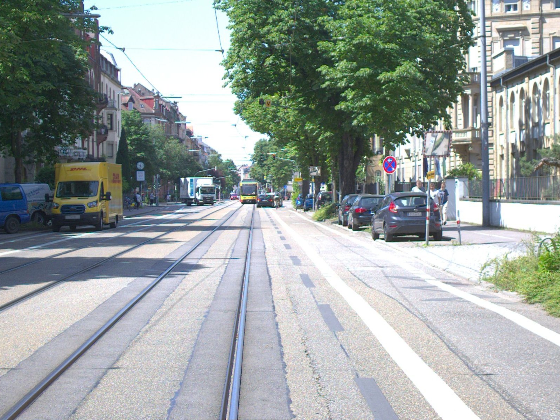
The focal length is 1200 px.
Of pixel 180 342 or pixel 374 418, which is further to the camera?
pixel 180 342

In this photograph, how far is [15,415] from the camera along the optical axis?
7.98m

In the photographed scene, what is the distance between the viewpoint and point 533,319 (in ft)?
47.0

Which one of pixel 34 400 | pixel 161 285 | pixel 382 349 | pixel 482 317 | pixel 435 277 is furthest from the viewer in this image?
pixel 435 277

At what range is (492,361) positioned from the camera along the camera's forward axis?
10.8m

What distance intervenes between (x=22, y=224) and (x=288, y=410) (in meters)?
39.2

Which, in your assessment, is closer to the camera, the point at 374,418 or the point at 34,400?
the point at 374,418

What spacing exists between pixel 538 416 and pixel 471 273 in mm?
14748

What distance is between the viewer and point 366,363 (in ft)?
34.7

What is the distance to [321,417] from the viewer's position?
8056 millimetres

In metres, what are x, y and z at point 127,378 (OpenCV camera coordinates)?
(-1.22, 1.34, 9.54)

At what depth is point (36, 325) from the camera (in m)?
13.3

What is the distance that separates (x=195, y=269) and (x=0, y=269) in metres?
3.80

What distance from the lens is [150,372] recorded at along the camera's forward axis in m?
9.85

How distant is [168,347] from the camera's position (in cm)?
1153

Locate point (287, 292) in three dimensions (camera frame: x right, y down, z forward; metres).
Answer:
(0.10, 1.21, 17.70)

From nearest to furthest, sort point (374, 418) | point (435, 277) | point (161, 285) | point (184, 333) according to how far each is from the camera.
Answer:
point (374, 418)
point (184, 333)
point (161, 285)
point (435, 277)

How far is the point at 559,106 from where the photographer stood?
61.5 metres

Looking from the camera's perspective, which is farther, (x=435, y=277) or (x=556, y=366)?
(x=435, y=277)

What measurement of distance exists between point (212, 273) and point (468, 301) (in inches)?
242

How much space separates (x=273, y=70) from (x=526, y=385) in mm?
55279

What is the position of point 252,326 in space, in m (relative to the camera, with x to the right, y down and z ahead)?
(-0.30, 1.27, 13.17)

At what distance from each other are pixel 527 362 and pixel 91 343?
13.8 ft
